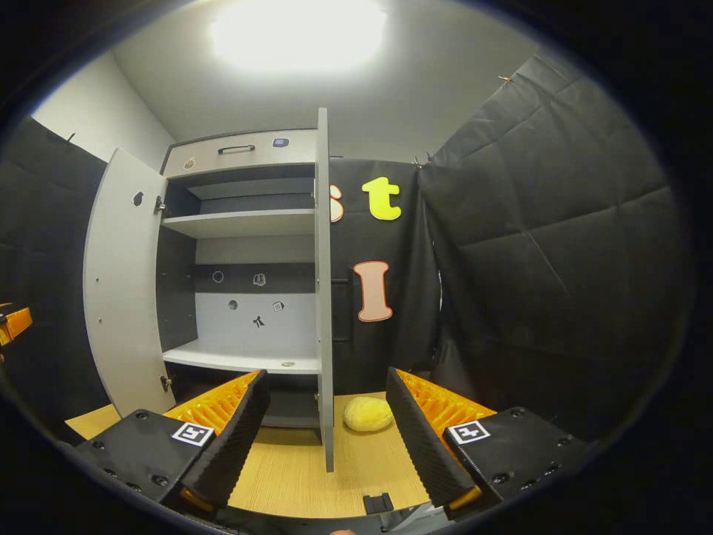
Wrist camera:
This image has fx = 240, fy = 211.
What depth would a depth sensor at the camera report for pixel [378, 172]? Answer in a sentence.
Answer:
From where the picture was taken, pixel [378, 172] is about 118.7 centimeters away.
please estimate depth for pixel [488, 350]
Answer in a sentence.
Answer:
In camera coordinates, pixel [488, 350] has a depth of 73.1 centimeters.
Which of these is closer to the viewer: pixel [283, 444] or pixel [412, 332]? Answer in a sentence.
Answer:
Of the two, pixel [283, 444] and pixel [412, 332], the one nearest the camera is pixel [283, 444].
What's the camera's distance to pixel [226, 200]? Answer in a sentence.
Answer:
The distance from the camera to pixel [226, 200] is 72.2 centimeters.
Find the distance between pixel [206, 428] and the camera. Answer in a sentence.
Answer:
Seen from the camera, pixel [206, 428] lies at a depth of 5.7 centimeters.
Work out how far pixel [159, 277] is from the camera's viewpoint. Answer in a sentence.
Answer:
Looking through the camera, pixel [159, 277] is about 46.4 centimeters away.
